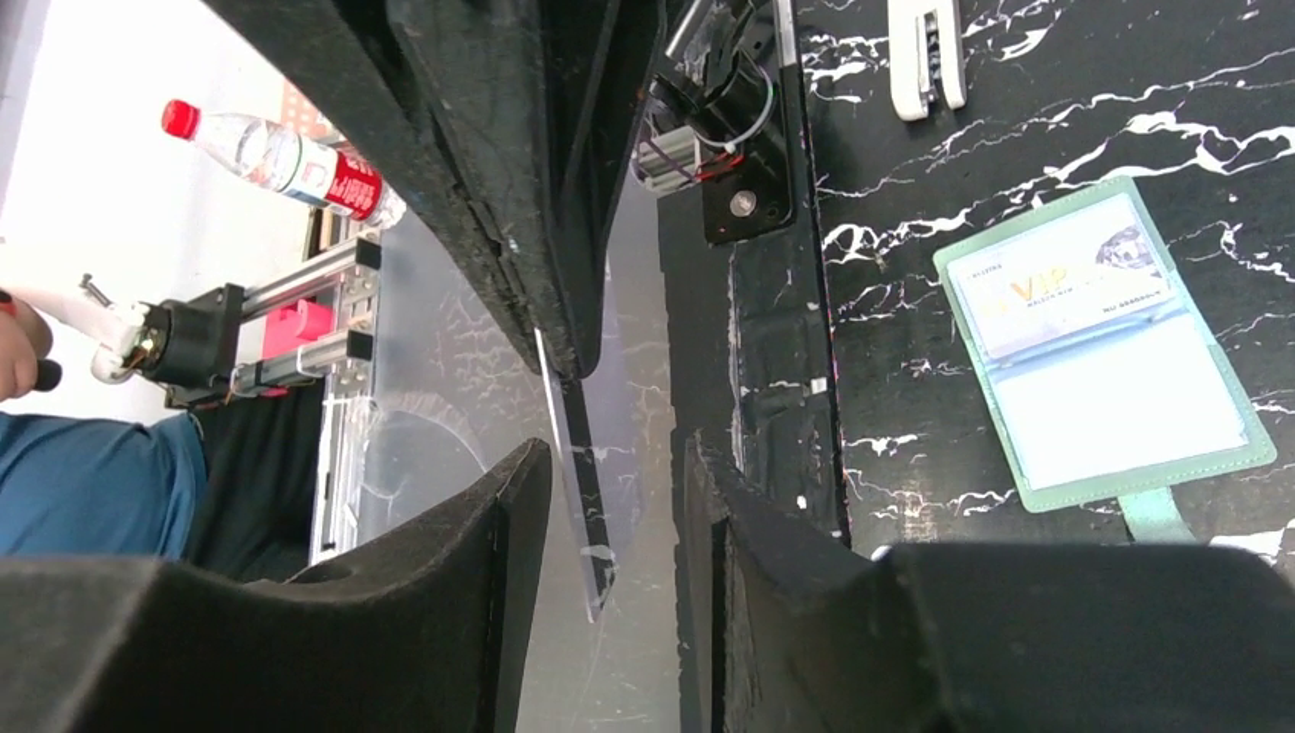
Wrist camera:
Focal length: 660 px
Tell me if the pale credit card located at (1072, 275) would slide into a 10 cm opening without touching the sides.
Yep.
